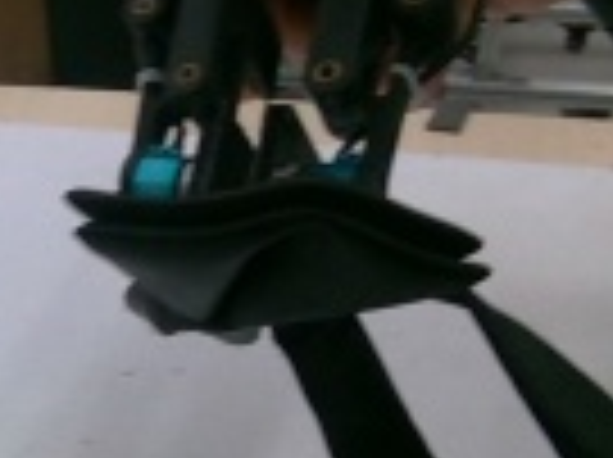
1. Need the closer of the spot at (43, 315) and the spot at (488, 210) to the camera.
spot at (43, 315)
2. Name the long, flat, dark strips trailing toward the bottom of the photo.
Black straps
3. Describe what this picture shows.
A black mechanical gripper with blue parts holds a soft, folded black item with straps above a white surface.
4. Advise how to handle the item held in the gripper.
Grip it firmly by its upper edge and keep the trailing straps from snagging as you move it.
